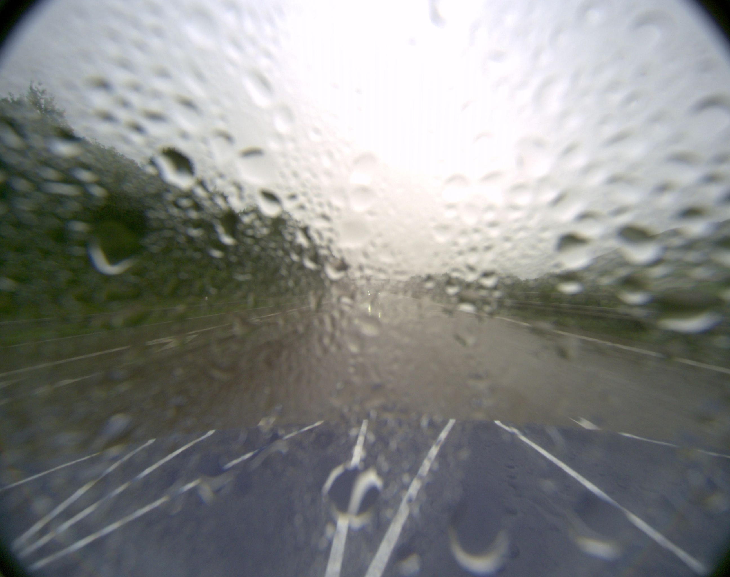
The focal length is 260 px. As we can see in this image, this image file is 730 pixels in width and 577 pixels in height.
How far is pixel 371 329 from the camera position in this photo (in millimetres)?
10200

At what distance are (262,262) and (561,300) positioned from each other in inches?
1732

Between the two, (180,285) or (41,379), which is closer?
(41,379)

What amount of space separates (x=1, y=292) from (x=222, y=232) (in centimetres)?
2417

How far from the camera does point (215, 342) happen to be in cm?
864

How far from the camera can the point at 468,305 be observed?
18.7 meters

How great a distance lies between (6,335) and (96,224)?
1649 cm

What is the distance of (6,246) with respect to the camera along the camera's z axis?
13.7 meters

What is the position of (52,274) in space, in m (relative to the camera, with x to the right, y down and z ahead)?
(-17.25, -0.94, 14.11)

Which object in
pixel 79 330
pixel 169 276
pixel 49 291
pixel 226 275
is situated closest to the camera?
pixel 79 330

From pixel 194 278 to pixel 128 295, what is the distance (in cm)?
666

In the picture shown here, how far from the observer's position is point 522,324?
10153 millimetres

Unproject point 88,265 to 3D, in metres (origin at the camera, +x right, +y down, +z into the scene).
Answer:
(-19.98, -1.86, 18.42)

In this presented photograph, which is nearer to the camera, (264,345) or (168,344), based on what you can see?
(264,345)

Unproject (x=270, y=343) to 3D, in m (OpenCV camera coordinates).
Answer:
(-3.05, 1.67, 8.17)

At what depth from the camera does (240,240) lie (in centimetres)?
3765

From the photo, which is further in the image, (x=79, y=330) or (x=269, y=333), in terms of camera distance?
(x=79, y=330)

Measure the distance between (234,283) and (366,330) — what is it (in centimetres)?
2845

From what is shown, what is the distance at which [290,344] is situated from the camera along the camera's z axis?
8.09 metres

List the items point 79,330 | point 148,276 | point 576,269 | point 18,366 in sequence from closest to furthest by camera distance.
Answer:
point 18,366, point 79,330, point 148,276, point 576,269

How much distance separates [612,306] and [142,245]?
154 feet

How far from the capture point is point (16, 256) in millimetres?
13965

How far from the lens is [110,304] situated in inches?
658
